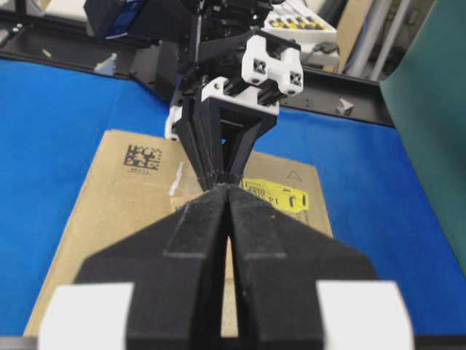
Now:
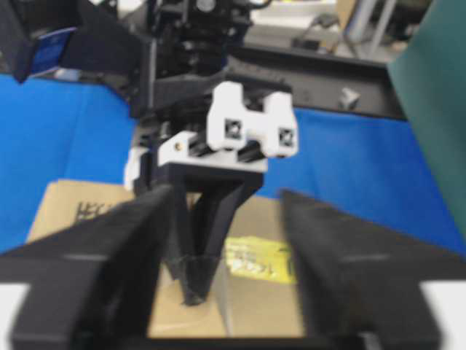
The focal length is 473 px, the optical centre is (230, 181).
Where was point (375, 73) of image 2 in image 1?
[368, 89]
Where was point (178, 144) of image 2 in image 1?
[216, 84]
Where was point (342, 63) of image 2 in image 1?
[340, 79]
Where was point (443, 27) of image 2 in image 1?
[427, 49]
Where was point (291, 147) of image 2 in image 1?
[299, 86]
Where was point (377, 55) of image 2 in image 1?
hidden
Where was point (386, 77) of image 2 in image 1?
[378, 94]
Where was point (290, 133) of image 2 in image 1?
[298, 76]
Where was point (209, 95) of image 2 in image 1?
[241, 48]
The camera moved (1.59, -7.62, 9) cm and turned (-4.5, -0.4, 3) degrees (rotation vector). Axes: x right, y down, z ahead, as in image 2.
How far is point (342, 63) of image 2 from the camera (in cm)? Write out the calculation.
In image 1: (340, 79)
Lens distortion: small
With the camera's turn undone = (340, 79) rotated by (4.5, 0.4, -3) degrees = (339, 33)
Shift in y = 33 - 63 = -30 px
Pixels from centre = 33 - 181 = -148 px
Depth = (focal length × move down - pixels from centre × move ahead) / shift = (473 × (-7.62) - (-148) × 9) / (-30) = (-3604.26 - (-1332)) / (-30) = -2272.26 / (-30) = 75.7 cm
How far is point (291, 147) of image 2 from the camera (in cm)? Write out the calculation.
In image 1: (299, 86)
Lens distortion: small
With the camera's turn undone = (299, 86) rotated by (4.5, 0.4, -3) degrees = (298, 43)
Shift in y = 43 - 147 = -104 px
Pixels from centre = 43 - 181 = -138 px
Depth = (focal length × move down - pixels from centre × move ahead) / shift = (473 × (-7.62) - (-138) × 9) / (-104) = (-3604.26 - (-1242)) / (-104) = -2362.26 / (-104) = 22.7 cm
